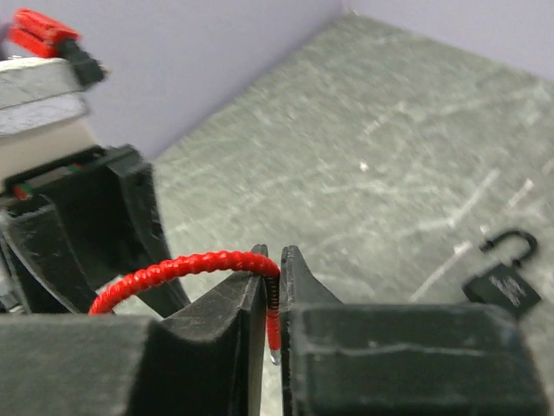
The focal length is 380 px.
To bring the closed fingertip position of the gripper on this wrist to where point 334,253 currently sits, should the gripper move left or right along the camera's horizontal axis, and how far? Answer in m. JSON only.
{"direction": "right", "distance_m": 0.074}

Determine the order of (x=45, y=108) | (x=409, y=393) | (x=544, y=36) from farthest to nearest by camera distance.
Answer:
(x=544, y=36) → (x=45, y=108) → (x=409, y=393)

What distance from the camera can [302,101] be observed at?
662 mm

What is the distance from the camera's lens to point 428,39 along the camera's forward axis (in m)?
0.641

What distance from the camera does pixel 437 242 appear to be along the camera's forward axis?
0.439m

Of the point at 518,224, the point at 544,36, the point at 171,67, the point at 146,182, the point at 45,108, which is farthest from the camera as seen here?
the point at 171,67

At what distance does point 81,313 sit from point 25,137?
87 millimetres

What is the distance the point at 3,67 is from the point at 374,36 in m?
0.683

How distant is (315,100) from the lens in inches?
25.70

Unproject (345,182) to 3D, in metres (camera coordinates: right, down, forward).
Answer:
(0.099, -0.036, 0.533)

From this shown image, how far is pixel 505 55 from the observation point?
1.792 ft

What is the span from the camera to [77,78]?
155 mm

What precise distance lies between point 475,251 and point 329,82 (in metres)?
0.392

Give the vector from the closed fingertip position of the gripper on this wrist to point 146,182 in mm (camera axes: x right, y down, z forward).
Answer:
(-71, -32, 59)

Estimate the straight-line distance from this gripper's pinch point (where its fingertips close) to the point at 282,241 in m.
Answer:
0.368

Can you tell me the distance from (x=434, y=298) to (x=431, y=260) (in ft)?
0.149

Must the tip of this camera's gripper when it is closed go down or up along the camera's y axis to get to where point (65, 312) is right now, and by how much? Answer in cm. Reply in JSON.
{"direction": "down", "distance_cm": 3.9}

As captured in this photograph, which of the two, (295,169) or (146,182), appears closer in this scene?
(146,182)

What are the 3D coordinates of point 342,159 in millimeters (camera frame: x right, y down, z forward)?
(98, -72, 558)

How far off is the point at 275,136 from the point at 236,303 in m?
0.563

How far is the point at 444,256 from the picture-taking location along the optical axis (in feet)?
1.400

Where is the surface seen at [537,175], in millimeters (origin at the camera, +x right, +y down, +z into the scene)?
(317, -39, 439)

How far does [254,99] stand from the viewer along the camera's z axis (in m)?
0.714

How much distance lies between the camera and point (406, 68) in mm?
619

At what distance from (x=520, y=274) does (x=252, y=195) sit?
365mm

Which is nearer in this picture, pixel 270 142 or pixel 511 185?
pixel 511 185

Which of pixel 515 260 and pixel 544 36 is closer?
pixel 515 260
